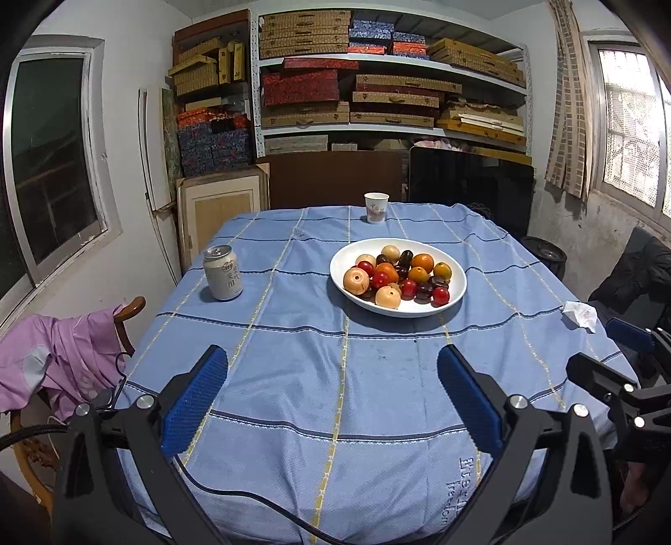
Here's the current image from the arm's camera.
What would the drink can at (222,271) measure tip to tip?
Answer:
I make the drink can at (222,271) about 0.102 m.
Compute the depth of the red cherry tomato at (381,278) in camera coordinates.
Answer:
0.426 m or so.
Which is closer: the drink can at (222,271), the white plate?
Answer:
The drink can.
